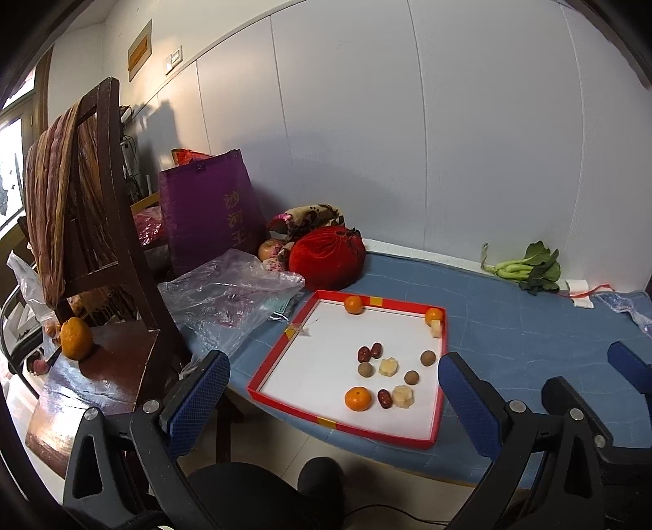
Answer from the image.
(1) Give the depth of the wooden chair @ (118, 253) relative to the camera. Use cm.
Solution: 30.7cm or so.
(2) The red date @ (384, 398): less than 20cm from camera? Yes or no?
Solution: No
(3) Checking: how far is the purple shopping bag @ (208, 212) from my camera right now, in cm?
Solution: Around 49.9cm.
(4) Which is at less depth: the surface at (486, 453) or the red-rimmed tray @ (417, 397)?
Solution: I'd say the surface at (486, 453).
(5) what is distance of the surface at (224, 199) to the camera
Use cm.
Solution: The surface at (224, 199) sits about 50.8cm away.
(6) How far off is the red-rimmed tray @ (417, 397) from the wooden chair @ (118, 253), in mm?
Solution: 527mm
